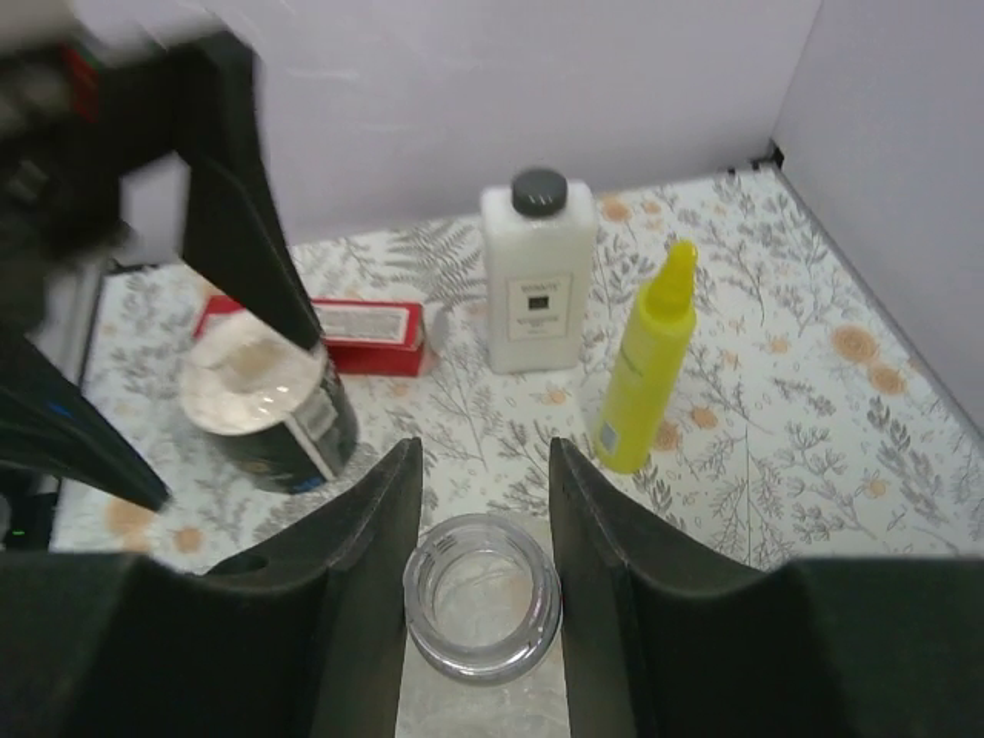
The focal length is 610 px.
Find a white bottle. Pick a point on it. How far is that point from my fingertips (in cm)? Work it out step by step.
Where the fingertips would meet: at (486, 453), depth ≈ 14.9 cm
White bottle: at (538, 222), depth ≈ 38.1 cm
Forward = object depth - fingertip depth = 38.1 - 14.9 = 23.2 cm
Right of the fingertips ≈ 3.1 cm
Down from the fingertips ≈ -11.6 cm
Straight-line distance = √(forward² + right² + down²) = √(23.2² + 3.1² + (-11.6)²) = 26.1 cm
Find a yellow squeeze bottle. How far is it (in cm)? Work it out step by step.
Pixel: (661, 326)
Opposite edges: (621, 345), (680, 366)
Size in the image = √((680 - 621)² + (366 - 345)²) = 63 px
Real size ≈ 3.7 cm
Depth = focal length · real size / size in the image = 610 · 3.7 / 63 = 35.8 cm
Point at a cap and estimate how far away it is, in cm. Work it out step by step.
Pixel: (538, 191)
Opposite edges: (512, 193), (566, 193)
Size in the image = 566 - 512 = 54 px
Real size ≈ 3.3 cm
Depth = focal length · real size / size in the image = 610 · 3.3 / 54 = 37.3 cm
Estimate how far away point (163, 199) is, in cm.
58.4
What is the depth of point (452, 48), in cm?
53.0
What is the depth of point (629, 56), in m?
0.57
